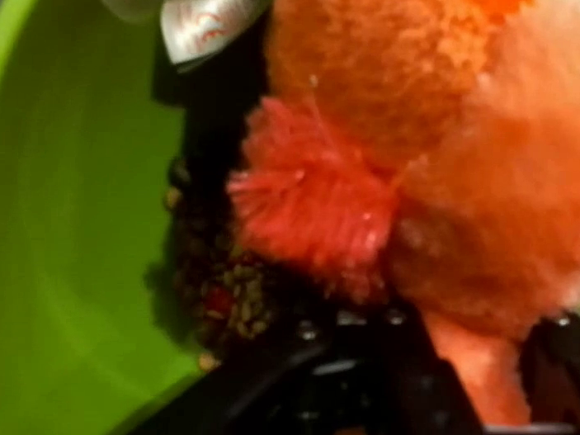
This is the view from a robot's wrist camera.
(1) Which direction, right or left, would a robot push the pink tuft to get it to the white tag?
[1] left
[2] right
Solution: 1
(2) From the plush toy, which vertical direction in the image leads to the white tag? Choose up or down.
[1] down
[2] up
Solution: 2
(3) Getting the plush toy to the pink tuft means moving it which way on screen, right or left?
[1] right
[2] left
Solution: 2
(4) In the robot's view, is the pink tuft wider than 7.4 cm?
[1] No
[2] Yes
Solution: 1
(5) Which direction on screen, down or up, brings the white tag to the pink tuft?
[1] down
[2] up
Solution: 1
